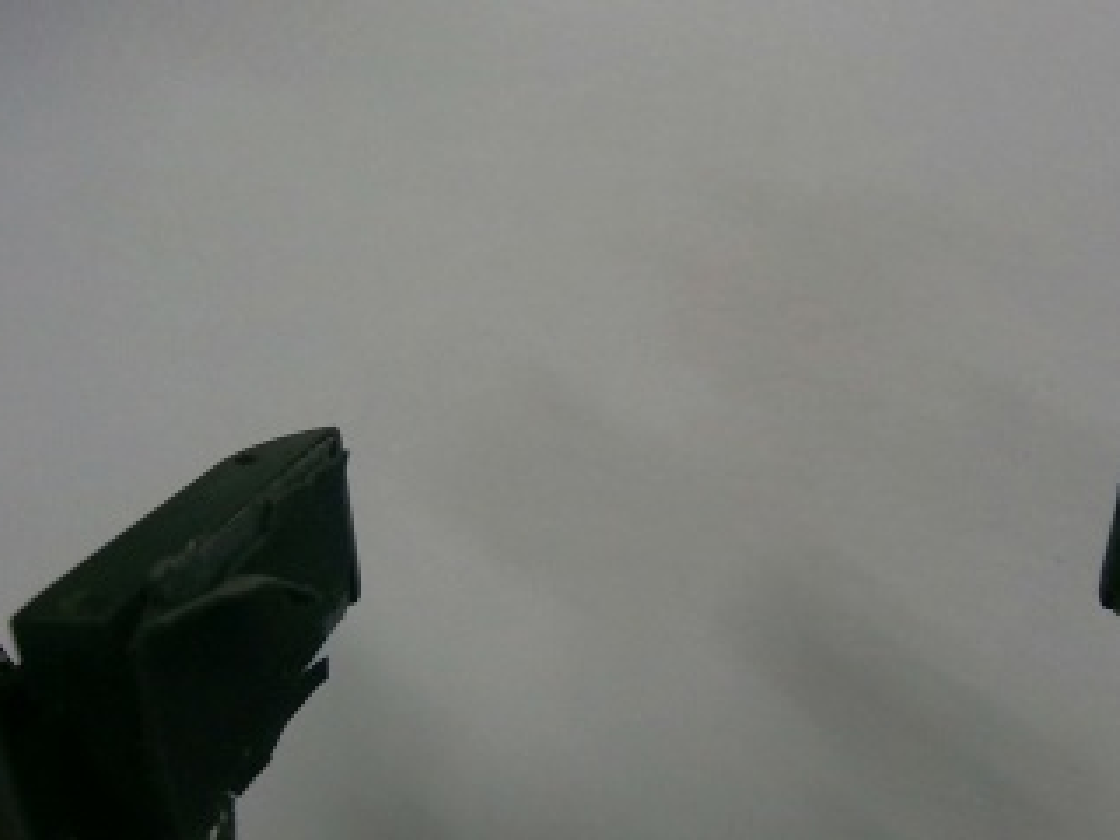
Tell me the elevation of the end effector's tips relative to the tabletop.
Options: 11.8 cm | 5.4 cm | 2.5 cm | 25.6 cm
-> 5.4 cm
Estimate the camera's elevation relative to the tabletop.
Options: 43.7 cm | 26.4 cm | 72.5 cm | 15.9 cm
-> 15.9 cm
